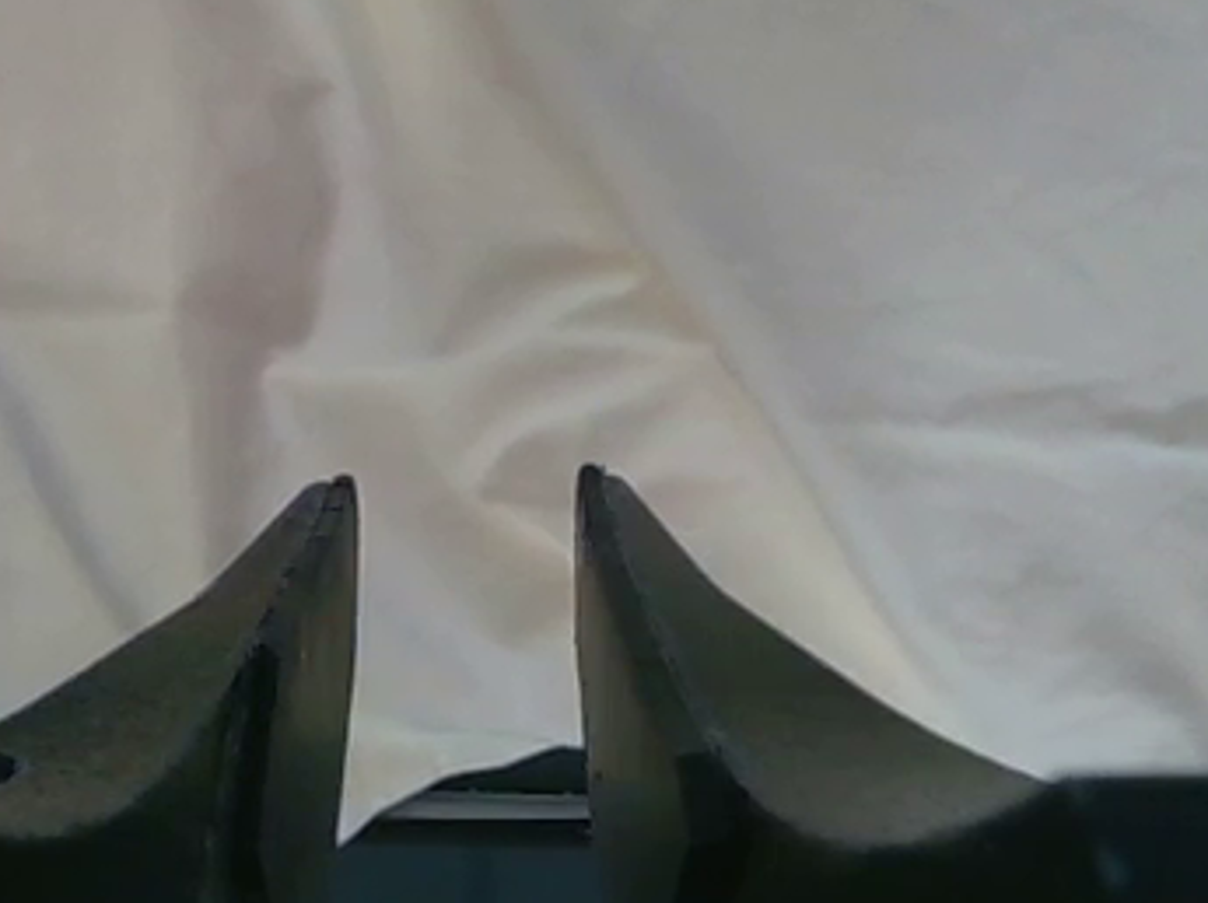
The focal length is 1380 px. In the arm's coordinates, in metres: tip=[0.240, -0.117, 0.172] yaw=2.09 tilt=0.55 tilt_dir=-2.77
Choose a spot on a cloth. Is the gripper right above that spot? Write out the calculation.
Cloth: at (863, 19)
Going straight down, the gripper lands at: (400, 180)
Gap right in the picture ~ 0.101 m
Gap up in the picture ~ 0.034 m
Picture right, in the arm's axes = (cos(yaw), sin(yaw)) = (cos(2.09), sin(2.09)) = (-0.496, 0.868)
Picture up, in the arm's axes = (-sin(yaw), cos(yaw)) = (-0.868, -0.496)
Move = gap right * picture right + gap up * picture up = 0.101 * (-0.496, 0.868) + 0.034 * (-0.868, -0.496) = (-0.080, 0.071) m
New position = tip + move = (0.240, -0.117) + (-0.080, 0.071) = (0.160, -0.046) m
Distance to move = sqrt((-0.080)**2 + 0.071**2) = 0.107 m
Lined up (within 0.02 m)? 0.107 >= 0.02, so no
